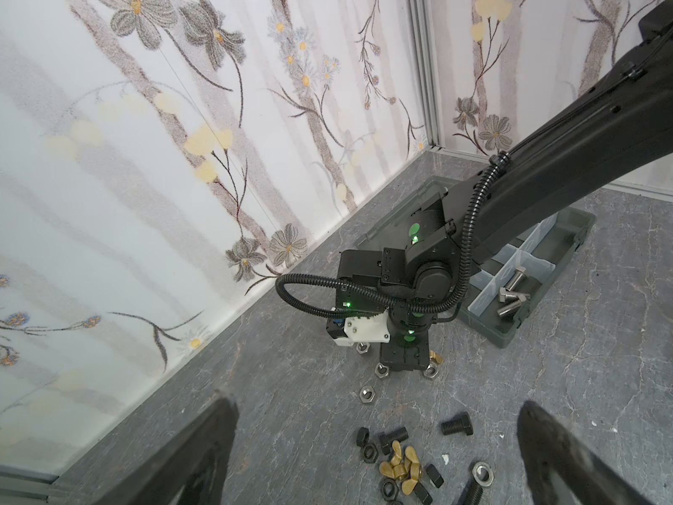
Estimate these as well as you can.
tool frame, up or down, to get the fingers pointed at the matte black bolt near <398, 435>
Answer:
It's down.
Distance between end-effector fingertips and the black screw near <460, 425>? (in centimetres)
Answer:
Distance is 35.5 cm.
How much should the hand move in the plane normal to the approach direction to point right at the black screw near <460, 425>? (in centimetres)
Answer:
You'd move 11.7 cm right and 28.4 cm down.
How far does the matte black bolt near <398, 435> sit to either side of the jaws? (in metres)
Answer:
It's 0.034 m right.
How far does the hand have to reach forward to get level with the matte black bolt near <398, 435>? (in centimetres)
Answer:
Approximately 17.8 cm.
